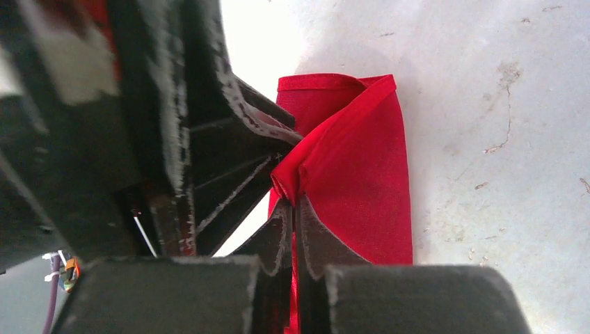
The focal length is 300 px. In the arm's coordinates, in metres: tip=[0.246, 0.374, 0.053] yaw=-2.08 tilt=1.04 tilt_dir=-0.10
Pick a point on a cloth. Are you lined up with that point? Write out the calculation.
Cloth: pixel (343, 167)
Where the gripper would land if it went straight down: (294, 201)
Gap right in the image: about 0.019 m
Gap up in the image: about 0.017 m
Image right, in the arm's axes = (cos(yaw), sin(yaw)) = (cos(-2.08), sin(-2.08)) = (-0.487, -0.873)
Image up, in the arm's axes = (-sin(yaw), cos(yaw)) = (0.873, -0.487)
Move = gap right * image right + gap up * image up = 0.019 * (-0.487, -0.873) + 0.017 * (0.873, -0.487) = (0.006, -0.025) m
Goal = tip + move = (0.246, 0.374) + (0.006, -0.025) = (0.252, 0.349) m
Length of the move = sqrt(0.006^2 + (-0.025)^2) = 0.026 m
Lined up (within 0.02 m)? 0.026 >= 0.02, so no
